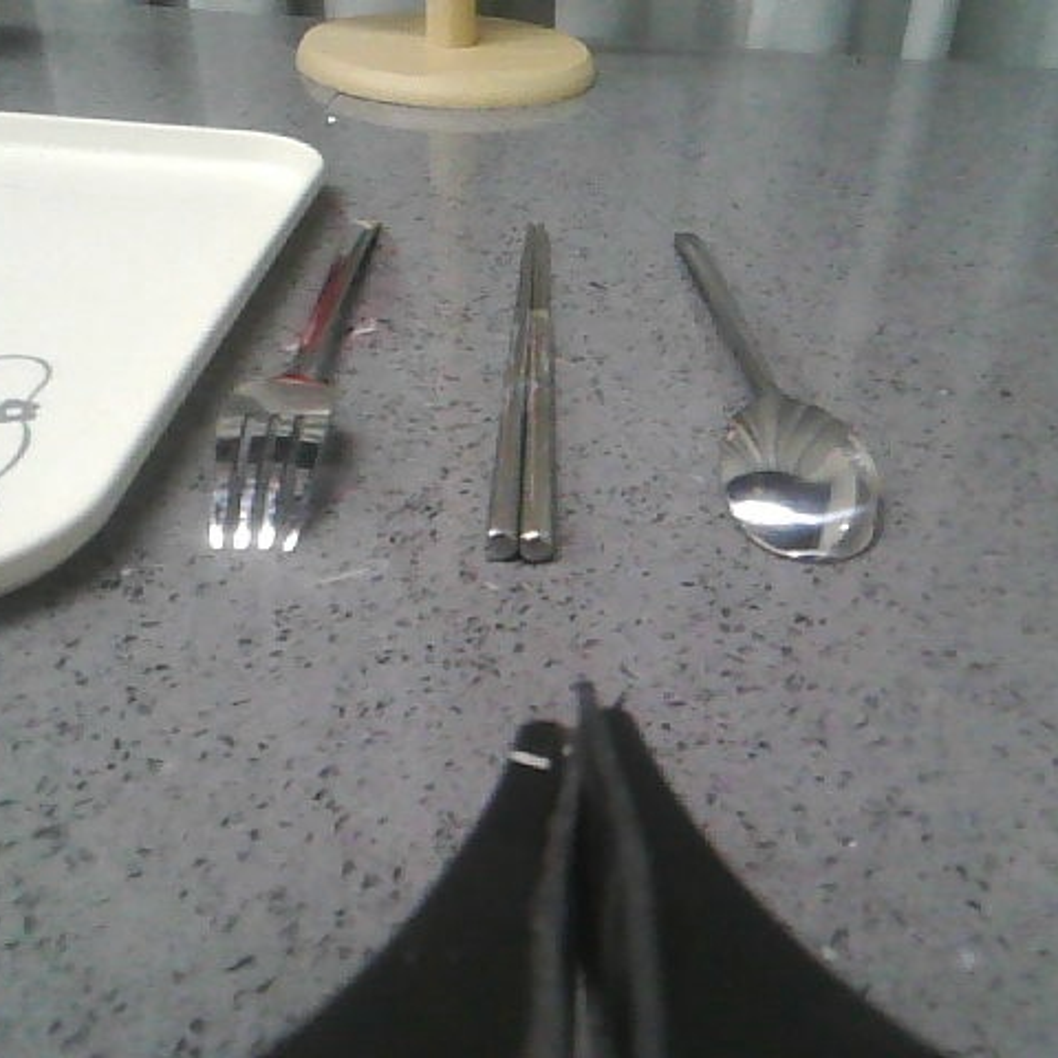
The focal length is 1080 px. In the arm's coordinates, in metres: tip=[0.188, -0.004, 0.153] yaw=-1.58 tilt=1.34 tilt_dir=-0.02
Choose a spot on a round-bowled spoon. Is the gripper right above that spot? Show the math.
Round-bowled spoon: at (781, 430)
Going straight down, the gripper lands at: (586, 1050)
Gap right in the picture ≈ 0.050 m
Gap up in the picture ≈ 0.147 m
Picture right, in the arm's axes = (cos(yaw), sin(yaw)) = (cos(-1.58), sin(-1.58)) = (-0.009, -1.000)
Picture up, in the arm's axes = (-sin(yaw), cos(yaw)) = (1.000, -0.009)
Move = gap right × picture right + gap up × picture up = 0.050 × (-0.009, -1.000) + 0.147 × (1.000, -0.009) = (0.147, -0.051) m
New position = tip + move = (0.188, -0.004) + (0.147, -0.051) = (0.335, -0.055) m
Length of the move = √(0.147² + (-0.051)²) = 0.156 m
Lined up (within 0.02 m)? 0.156 ≥ 0.02, so no
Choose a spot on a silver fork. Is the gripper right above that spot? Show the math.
Silver fork: at (289, 419)
Going straight down, the gripper lands at: (586, 1050)
Gap right in the picture ≈ -0.063 m
Gap up in the picture ≈ 0.133 m
Picture right, in the arm's axes = (cos(yaw), sin(yaw)) = (cos(-1.58), sin(-1.58)) = (-0.009, -1.000)
Picture up, in the arm's axes = (-sin(yaw), cos(yaw)) = (1.000, -0.009)
Move = gap right × picture right + gap up × picture up = -0.063 × (-0.009, -1.000) + 0.133 × (1.000, -0.009) = (0.134, 0.062) m
New position = tip + move = (0.188, -0.004) + (0.134, 0.062) = (0.322, 0.058) m
Length of the move = √(0.134² + 0.062²) = 0.148 m
Lined up (within 0.02 m)? 0.148 ≥ 0.02, so no
